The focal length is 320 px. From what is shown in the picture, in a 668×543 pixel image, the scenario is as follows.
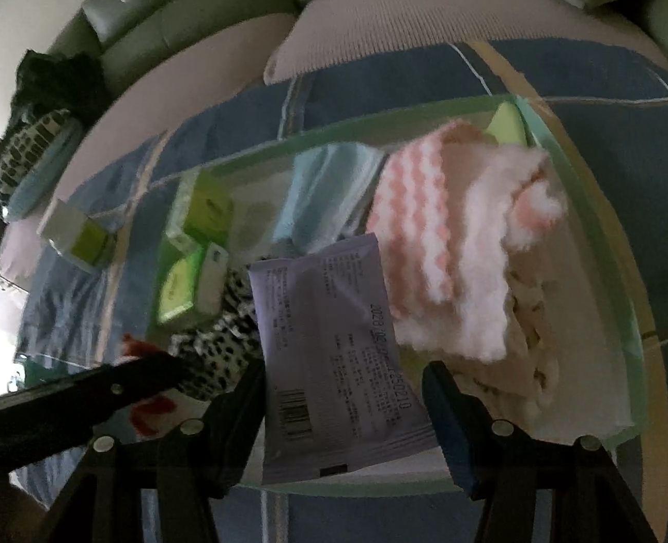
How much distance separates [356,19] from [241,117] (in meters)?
0.29

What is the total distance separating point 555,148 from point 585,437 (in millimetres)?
176

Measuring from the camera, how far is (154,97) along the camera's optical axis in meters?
0.55

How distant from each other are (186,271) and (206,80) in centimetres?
48.1

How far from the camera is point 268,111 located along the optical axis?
31.5 centimetres

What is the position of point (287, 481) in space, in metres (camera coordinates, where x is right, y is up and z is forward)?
(-0.017, -0.074, 0.094)

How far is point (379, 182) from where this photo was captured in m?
0.18

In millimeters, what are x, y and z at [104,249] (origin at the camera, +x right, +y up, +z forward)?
(-274, 29, 307)

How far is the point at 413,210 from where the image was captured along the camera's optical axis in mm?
148

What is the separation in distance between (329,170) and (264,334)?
126mm

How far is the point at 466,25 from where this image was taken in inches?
12.37

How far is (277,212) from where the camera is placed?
0.24m

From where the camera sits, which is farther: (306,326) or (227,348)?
(227,348)

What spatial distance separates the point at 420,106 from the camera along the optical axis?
0.20 metres

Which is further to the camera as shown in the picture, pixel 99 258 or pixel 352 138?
pixel 99 258

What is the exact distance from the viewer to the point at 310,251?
0.19 metres

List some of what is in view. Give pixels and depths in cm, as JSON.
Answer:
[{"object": "lilac plastic packet", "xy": [338, 362], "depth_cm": 11.7}]
